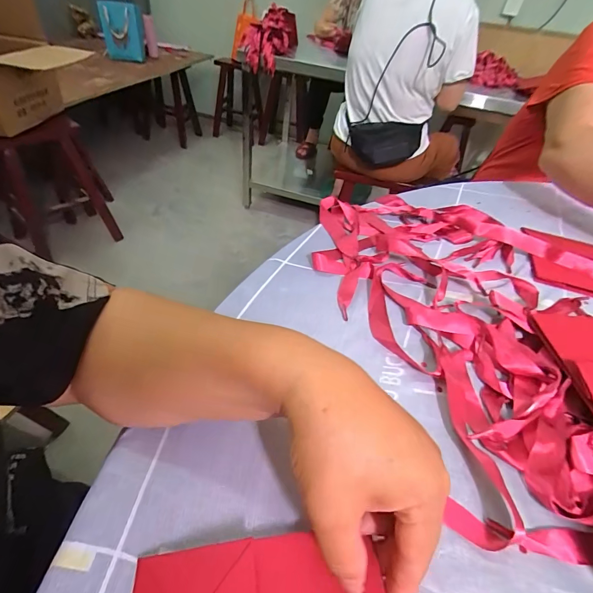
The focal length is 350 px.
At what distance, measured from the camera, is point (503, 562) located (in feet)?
0.748

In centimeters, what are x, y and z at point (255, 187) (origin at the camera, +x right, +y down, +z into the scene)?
(-25.8, -67.9, 219.0)

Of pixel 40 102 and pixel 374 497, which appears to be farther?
pixel 40 102

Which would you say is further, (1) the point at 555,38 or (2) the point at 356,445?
(1) the point at 555,38

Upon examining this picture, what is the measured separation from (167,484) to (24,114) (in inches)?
65.62

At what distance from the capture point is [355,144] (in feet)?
4.507

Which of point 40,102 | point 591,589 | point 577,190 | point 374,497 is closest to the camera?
point 374,497

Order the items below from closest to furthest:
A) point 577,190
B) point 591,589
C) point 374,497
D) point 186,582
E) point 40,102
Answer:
1. point 374,497
2. point 186,582
3. point 591,589
4. point 577,190
5. point 40,102

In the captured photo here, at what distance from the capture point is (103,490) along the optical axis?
0.235m

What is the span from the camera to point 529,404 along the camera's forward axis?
300mm

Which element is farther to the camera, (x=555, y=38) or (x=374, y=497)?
(x=555, y=38)

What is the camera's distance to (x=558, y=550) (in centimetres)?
23.3

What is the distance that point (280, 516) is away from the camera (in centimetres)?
23.4

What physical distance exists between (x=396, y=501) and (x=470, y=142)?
2743 millimetres

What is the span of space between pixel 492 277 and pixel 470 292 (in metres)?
0.039

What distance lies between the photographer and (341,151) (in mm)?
1480

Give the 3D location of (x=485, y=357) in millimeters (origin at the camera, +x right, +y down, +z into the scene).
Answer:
(178, 57, 332)

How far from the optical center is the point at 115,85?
217.4cm

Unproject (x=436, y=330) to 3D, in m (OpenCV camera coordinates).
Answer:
(0.143, 0.035, 0.360)

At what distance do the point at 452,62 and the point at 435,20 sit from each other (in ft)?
0.431

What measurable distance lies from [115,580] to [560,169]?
75.1cm

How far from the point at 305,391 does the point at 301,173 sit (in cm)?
229.4

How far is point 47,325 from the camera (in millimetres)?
232
